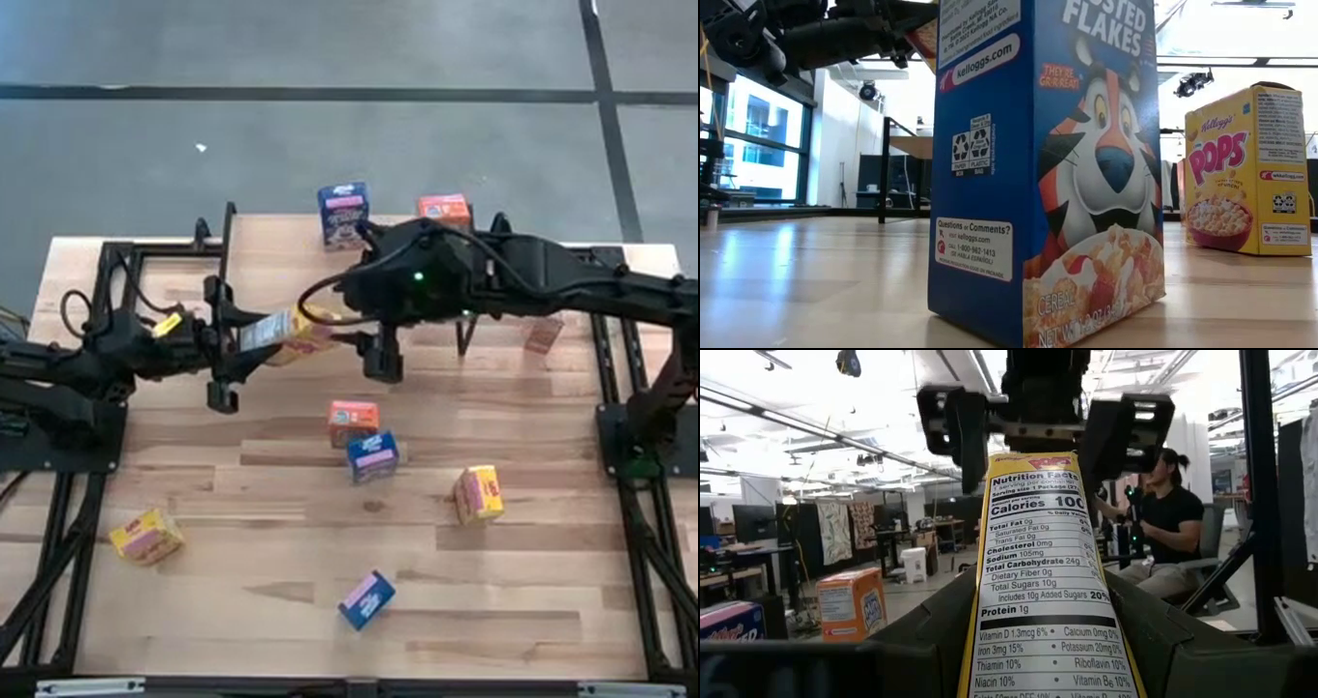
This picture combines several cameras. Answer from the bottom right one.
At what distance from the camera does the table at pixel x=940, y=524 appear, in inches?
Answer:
about 240.2 inches
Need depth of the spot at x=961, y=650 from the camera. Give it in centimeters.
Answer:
about 7.5 centimeters
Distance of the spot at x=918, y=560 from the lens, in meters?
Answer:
about 5.592 meters
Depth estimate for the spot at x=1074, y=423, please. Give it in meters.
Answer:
about 0.229 meters
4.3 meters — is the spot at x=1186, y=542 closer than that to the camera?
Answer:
yep
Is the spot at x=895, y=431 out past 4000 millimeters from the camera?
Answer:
yep
